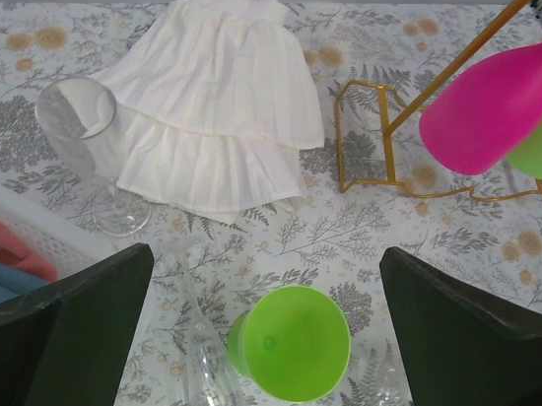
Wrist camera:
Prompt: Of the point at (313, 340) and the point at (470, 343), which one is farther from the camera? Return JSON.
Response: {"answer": "point at (313, 340)"}

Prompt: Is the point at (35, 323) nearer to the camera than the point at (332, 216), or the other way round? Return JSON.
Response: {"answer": "point at (35, 323)"}

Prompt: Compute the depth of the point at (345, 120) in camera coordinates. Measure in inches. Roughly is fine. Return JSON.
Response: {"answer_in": 22}

